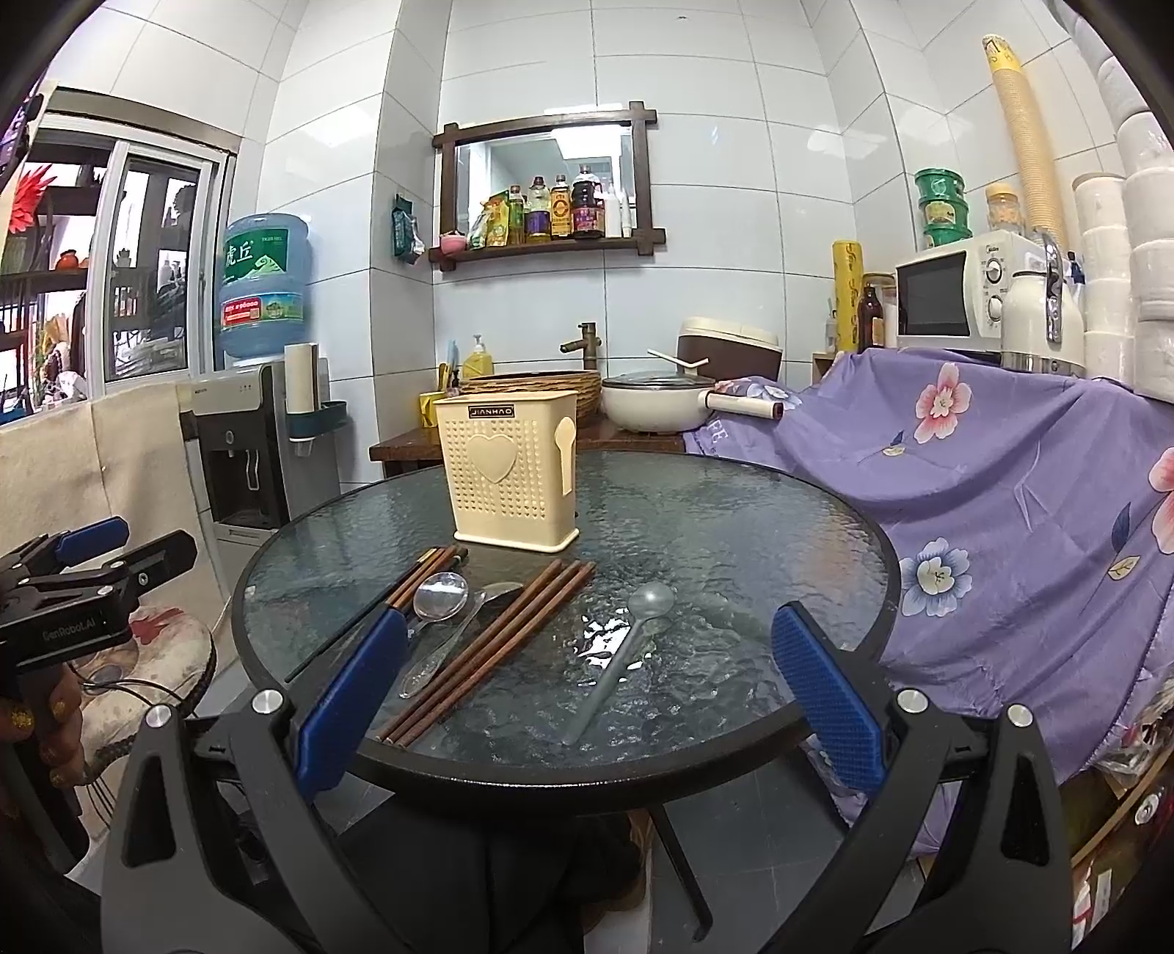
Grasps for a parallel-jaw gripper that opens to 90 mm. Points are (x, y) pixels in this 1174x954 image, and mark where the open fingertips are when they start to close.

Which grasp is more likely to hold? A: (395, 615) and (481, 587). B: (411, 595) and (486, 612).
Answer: A

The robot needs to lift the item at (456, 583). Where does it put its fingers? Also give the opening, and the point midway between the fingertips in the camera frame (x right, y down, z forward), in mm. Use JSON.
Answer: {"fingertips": [[403, 616], [481, 593]], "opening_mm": 70, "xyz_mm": [-118, 107, 349]}

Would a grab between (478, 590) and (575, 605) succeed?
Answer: Yes

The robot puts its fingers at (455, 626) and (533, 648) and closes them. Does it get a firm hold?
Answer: Yes

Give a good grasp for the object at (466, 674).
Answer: [[441, 633], [538, 655]]

